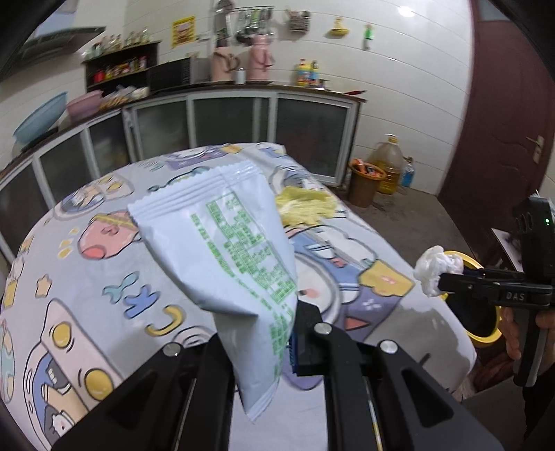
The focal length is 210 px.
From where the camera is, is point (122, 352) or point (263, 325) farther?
point (122, 352)

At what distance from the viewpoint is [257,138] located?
1.267 meters

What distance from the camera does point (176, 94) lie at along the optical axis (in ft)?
3.593

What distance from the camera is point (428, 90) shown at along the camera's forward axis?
1160 millimetres

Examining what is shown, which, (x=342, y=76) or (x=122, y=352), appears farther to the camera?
(x=342, y=76)

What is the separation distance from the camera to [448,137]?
137.1 cm

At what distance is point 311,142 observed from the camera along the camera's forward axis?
1.248 metres

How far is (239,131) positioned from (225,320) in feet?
4.609

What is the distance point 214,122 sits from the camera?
4.040ft

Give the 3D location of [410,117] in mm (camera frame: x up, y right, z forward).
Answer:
(1044, 1167, 1377)

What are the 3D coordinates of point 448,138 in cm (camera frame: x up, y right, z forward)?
(93.1, 163.1, 138.0)

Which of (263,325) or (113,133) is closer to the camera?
(263,325)

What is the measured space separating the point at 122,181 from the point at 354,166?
1355 millimetres

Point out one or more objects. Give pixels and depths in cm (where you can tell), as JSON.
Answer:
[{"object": "dark red door", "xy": [506, 104]}, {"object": "pale blue snack packet", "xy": [222, 250], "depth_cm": 6.5}]

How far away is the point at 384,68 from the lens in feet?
3.821

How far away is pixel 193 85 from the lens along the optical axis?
1214mm

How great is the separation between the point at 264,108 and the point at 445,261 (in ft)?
4.176

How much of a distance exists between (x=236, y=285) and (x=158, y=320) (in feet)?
0.723
